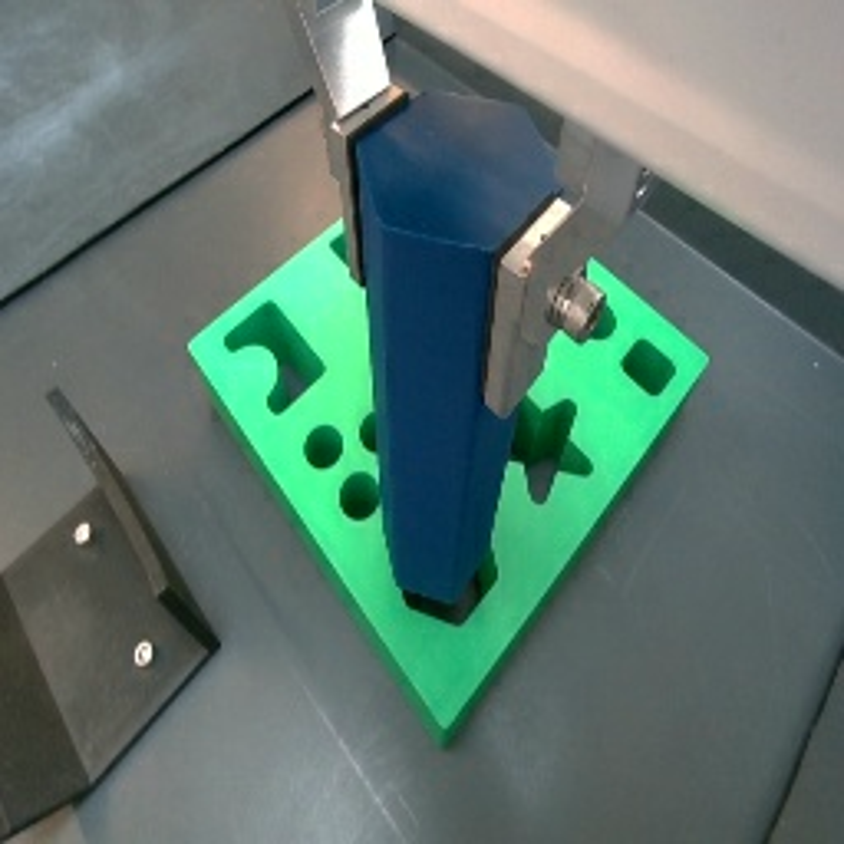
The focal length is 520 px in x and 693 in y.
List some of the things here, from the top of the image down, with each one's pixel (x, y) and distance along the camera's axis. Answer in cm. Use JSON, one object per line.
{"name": "green shape sorter board", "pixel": [285, 364], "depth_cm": 36.5}
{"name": "black plastic bracket", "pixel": [100, 628], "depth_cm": 29.1}

